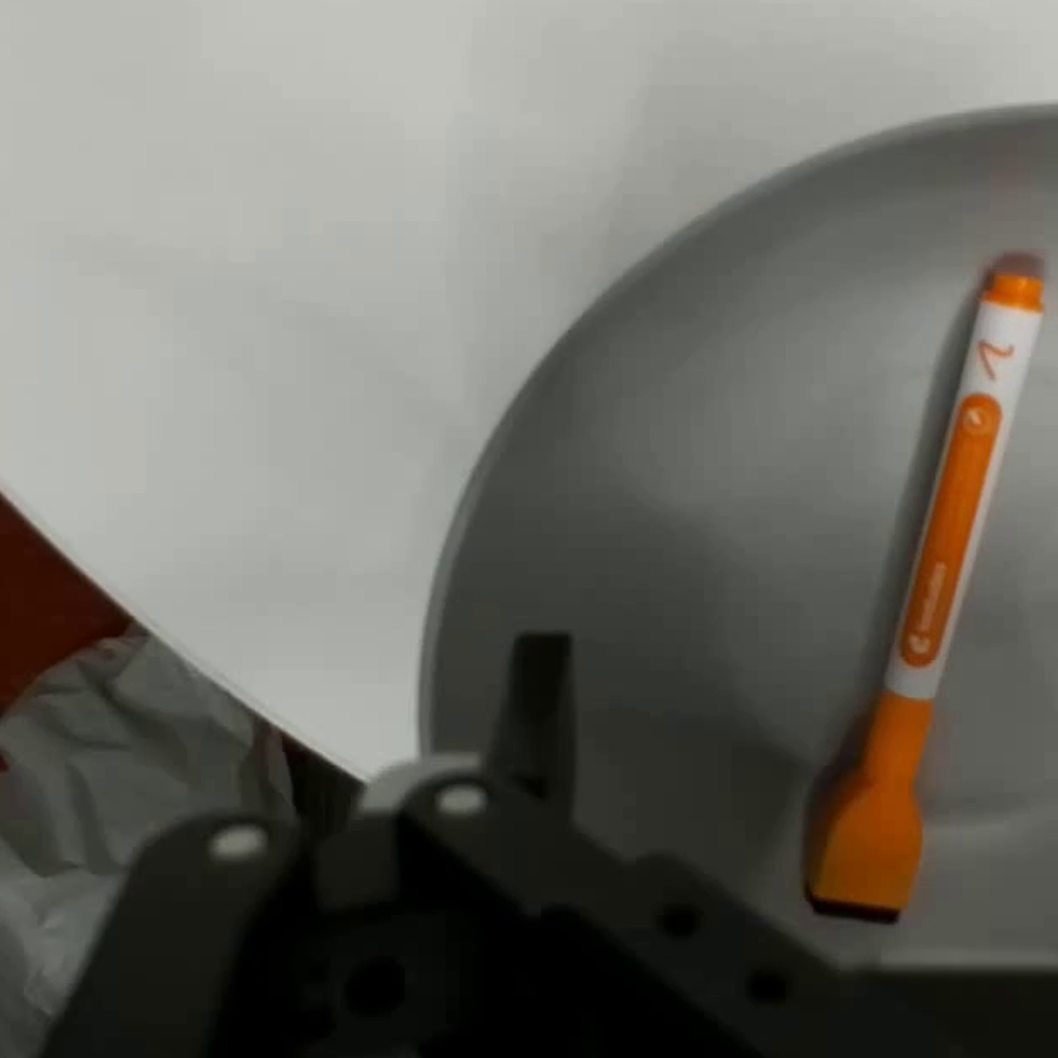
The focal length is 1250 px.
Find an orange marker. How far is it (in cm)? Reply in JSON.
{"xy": [863, 846], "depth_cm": 22.1}
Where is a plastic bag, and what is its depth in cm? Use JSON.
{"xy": [123, 752], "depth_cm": 87.2}
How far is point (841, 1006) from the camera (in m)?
0.08
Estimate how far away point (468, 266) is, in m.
0.22
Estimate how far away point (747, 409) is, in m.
0.22
